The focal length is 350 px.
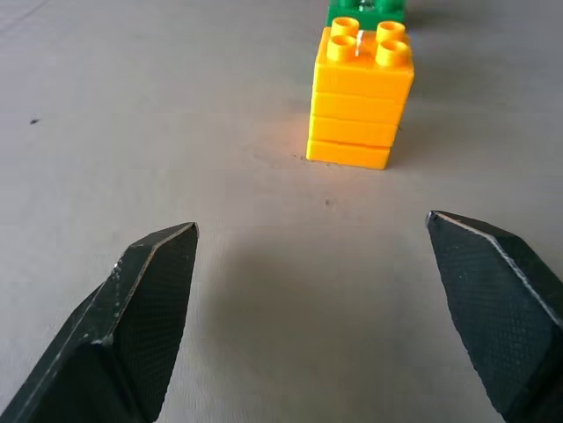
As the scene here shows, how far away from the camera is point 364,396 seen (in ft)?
0.274

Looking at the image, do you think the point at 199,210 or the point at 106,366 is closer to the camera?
the point at 106,366

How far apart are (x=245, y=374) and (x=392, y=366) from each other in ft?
0.123

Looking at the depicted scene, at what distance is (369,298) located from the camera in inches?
3.99

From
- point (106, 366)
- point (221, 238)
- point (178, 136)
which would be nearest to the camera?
point (106, 366)

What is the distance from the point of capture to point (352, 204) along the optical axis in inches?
5.00

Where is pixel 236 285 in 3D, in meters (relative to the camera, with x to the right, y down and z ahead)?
(-0.014, 0.022, 0.105)

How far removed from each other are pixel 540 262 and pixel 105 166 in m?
0.142

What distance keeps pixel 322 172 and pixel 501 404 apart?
0.302ft

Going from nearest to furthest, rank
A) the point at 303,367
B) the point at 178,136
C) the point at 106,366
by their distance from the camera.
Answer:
1. the point at 106,366
2. the point at 303,367
3. the point at 178,136

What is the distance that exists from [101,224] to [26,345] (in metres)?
0.042

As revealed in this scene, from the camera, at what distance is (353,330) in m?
0.095

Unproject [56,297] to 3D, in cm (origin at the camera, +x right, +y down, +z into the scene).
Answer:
(-6.7, 2.5, 10.3)

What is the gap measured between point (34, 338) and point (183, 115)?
0.338 feet

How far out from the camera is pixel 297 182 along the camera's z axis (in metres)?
0.134

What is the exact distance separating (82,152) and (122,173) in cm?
2.4

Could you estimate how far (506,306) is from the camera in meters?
0.066

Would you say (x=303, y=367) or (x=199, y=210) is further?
(x=199, y=210)

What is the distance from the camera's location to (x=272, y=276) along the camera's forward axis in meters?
0.107

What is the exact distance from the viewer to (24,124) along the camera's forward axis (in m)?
0.152

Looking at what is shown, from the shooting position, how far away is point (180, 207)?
124 mm

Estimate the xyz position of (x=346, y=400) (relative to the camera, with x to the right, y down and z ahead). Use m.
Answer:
(0.016, 0.046, 0.084)

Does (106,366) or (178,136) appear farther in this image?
(178,136)
